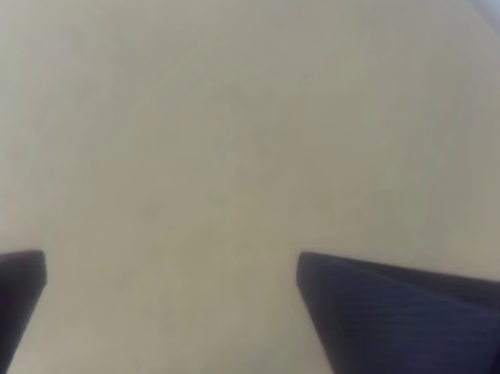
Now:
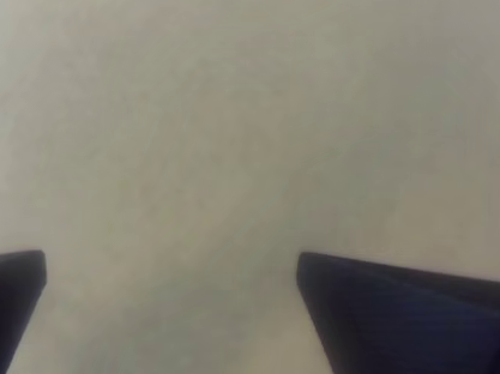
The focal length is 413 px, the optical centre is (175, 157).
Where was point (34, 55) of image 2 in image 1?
[87, 204]
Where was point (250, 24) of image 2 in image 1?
[254, 194]
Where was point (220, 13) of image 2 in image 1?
[232, 185]
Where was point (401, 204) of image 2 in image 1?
hidden
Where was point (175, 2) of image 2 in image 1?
[199, 174]
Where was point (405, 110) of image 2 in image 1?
[371, 259]
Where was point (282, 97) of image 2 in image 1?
[274, 251]
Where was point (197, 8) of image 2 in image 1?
[215, 180]
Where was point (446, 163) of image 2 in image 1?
hidden
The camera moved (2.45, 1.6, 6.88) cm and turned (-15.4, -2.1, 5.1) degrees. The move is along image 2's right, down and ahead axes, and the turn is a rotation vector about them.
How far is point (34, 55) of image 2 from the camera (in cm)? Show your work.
In image 1: (87, 204)
Lens distortion: too large to triangulate
Depth by eye ≈ 20.2 cm
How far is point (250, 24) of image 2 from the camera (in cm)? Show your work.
In image 1: (254, 194)
Lens distortion: too large to triangulate
Depth by eye ≈ 21.4 cm
